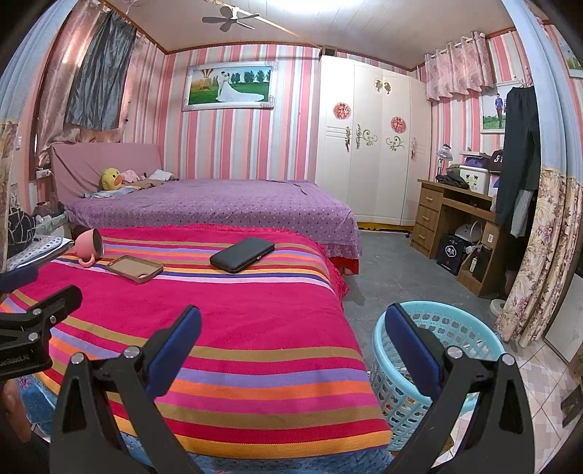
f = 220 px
<question>Is the basket @ <470, 328> out past 0.14 m from the camera? Return JSON.</question>
<answer>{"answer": true}</answer>
<question>Am I right that the point at <421, 357> is closer to the camera than the point at <159, 187>, or not? Return JSON.</question>
<answer>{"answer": true}</answer>
<question>The basket @ <470, 328> to the point at <335, 55>, how far? (Unit: m) Return JSON.</question>
<answer>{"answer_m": 3.09}</answer>
<question>Quick check: how far is the point at <421, 357> from the point at <336, 284>? (Unit: m) Return JSON.</question>
<answer>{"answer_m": 0.51}</answer>
<question>please estimate depth for the point at <166, 159>
(Unit: m) Return JSON.</question>
<answer>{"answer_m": 2.80}</answer>
<question>Of the point at <276, 162> and the point at <336, 284>, which has the smaller depth? Return JSON.</question>
<answer>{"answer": "point at <336, 284>"}</answer>
